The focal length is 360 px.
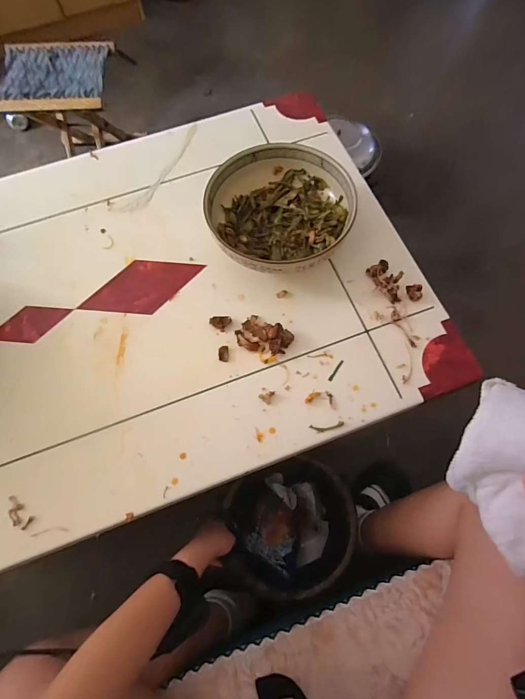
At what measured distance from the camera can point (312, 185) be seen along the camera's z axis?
1.949ft

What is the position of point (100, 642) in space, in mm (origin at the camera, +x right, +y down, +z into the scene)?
(-158, 286, 338)

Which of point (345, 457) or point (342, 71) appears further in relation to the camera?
point (342, 71)

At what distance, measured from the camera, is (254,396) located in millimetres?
495

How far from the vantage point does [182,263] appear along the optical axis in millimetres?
585

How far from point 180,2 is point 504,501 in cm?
198.0

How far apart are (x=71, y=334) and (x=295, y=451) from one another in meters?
0.375

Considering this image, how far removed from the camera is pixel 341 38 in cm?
149.2

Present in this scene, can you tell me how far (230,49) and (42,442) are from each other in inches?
64.07

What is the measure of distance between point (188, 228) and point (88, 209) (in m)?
0.183

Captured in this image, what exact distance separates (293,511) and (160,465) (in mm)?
388

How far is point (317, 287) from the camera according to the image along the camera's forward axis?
1.827 ft

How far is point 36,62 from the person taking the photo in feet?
3.288

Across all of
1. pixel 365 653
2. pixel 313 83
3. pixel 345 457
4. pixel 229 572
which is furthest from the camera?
pixel 313 83

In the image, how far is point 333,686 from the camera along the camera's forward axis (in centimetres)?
44.5

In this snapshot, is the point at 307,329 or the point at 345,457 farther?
the point at 345,457

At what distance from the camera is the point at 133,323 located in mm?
545

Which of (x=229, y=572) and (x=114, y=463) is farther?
(x=229, y=572)

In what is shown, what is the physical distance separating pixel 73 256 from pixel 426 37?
208.0cm

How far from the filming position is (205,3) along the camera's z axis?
152.8 centimetres

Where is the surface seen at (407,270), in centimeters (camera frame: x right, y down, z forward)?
(22.1, -11.9, 54.1)

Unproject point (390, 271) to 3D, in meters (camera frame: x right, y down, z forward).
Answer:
(0.196, -0.118, 0.544)

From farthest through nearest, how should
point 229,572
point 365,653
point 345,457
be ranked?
point 345,457, point 229,572, point 365,653
